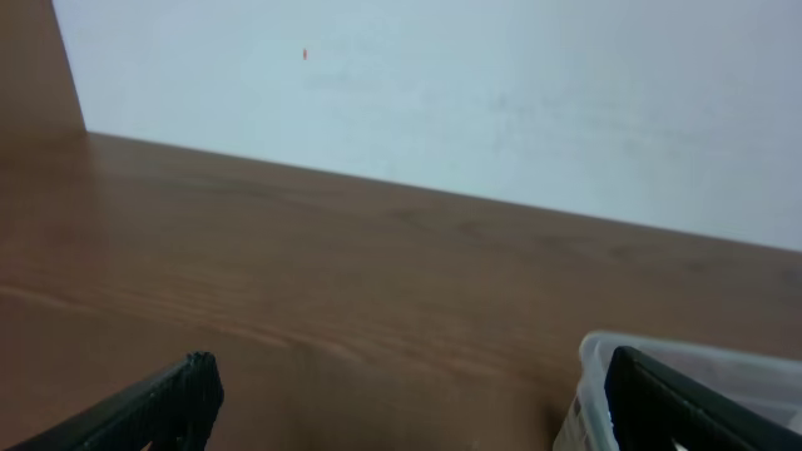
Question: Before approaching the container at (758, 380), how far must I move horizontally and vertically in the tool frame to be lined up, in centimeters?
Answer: 22.1 centimeters right, then 12.4 centimeters down

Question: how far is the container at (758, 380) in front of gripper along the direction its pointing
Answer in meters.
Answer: 0.113 meters

